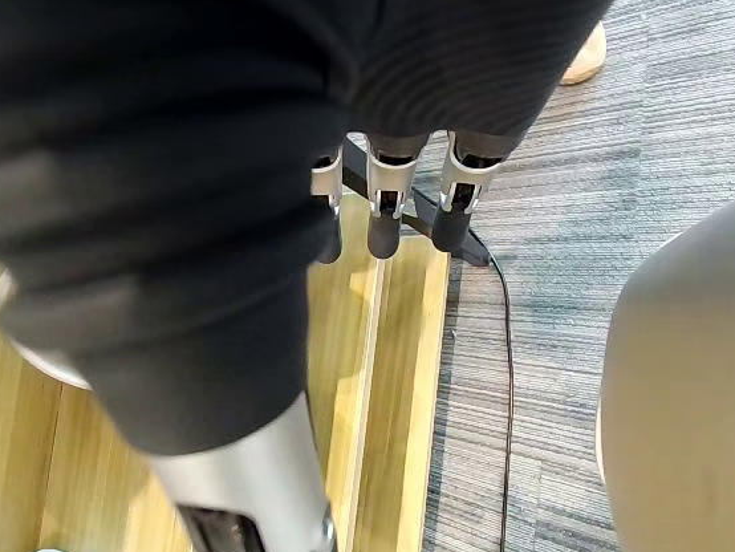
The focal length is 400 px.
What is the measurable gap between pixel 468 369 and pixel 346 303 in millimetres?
272

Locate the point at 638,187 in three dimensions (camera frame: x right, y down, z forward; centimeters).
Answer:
(32.9, -10.6, 48.7)

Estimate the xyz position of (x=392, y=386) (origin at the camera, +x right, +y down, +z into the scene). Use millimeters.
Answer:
(32, 145, 511)

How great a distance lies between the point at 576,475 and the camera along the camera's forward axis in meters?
0.480

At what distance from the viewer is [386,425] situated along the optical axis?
20.02 inches

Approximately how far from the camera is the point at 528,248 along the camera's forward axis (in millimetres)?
550

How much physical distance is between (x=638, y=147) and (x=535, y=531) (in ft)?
1.628

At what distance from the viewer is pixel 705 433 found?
0.371 ft

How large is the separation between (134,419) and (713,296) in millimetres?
158

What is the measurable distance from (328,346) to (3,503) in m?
0.303

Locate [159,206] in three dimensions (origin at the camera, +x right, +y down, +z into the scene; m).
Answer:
(-0.023, -0.008, 0.043)

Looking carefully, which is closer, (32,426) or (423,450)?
(32,426)

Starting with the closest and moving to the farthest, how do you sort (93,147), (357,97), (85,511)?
(93,147) → (357,97) → (85,511)

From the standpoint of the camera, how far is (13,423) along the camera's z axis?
0.324 meters

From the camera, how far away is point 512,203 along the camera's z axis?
570mm

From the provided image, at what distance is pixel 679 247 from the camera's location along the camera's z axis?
14.9 centimetres

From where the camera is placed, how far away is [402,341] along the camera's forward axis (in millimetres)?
513

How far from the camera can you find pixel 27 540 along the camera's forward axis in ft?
1.078

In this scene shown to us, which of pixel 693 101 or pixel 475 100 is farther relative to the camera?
pixel 693 101

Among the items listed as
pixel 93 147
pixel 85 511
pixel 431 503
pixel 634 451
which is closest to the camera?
pixel 93 147

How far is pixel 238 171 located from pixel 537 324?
0.546 meters

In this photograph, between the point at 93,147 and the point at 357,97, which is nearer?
the point at 93,147

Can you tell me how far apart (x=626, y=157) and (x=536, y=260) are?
0.532 feet
